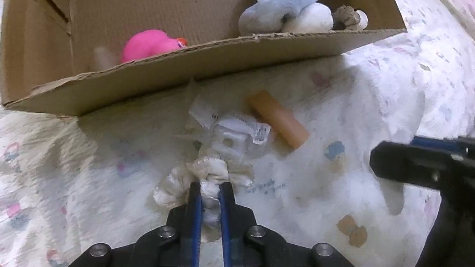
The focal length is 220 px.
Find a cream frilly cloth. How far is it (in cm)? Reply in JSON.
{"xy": [209, 173], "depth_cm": 11.8}
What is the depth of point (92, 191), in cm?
13.0
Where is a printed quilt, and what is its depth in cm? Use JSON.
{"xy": [51, 173], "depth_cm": 12.7}
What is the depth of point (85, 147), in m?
0.136
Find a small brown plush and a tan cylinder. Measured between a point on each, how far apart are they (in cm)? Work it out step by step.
Small brown plush: pixel (351, 17), depth ≈ 16.7 cm
Tan cylinder: pixel (279, 119), depth ≈ 15.0 cm
Difference across the image ≈ 14.0 cm
Depth difference = 16.7 - 15.0 = 1.7 cm
Distance = √(difference across the image² + depth difference²) = √(14.0² + 1.7²) = 14.1 cm
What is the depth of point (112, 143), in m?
0.141
